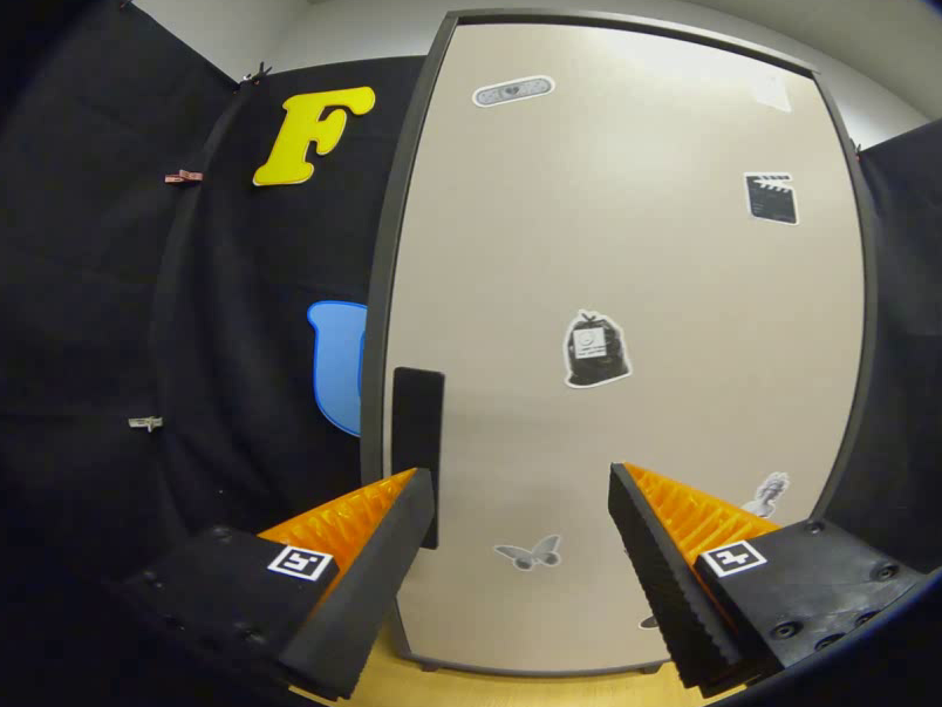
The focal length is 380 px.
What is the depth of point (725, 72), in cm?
22.3
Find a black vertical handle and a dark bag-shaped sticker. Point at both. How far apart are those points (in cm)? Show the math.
Black vertical handle: at (416, 382), depth ≈ 23.4 cm
Dark bag-shaped sticker: at (599, 365), depth ≈ 23.0 cm
Offset in the image plane ≈ 11.5 cm
Depth offset = 23.4 − 23.0 = 0.4 cm
Distance = √(offset in the image plane² + depth offset²) = √(11.5² + 0.4²) = 11.5 cm
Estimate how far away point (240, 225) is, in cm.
81.6
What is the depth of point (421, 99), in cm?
25.1
